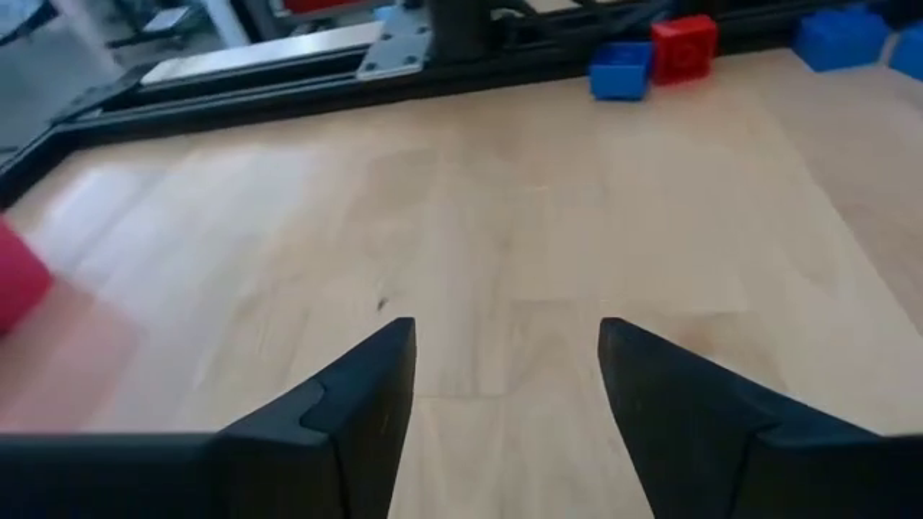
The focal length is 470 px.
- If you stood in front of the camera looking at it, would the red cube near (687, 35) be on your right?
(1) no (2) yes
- 1
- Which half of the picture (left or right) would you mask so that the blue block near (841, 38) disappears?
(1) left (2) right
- 2
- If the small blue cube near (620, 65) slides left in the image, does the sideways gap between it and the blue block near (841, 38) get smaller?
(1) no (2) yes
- 1
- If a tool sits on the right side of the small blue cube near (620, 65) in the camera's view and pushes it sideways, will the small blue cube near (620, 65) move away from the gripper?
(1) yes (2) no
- 2
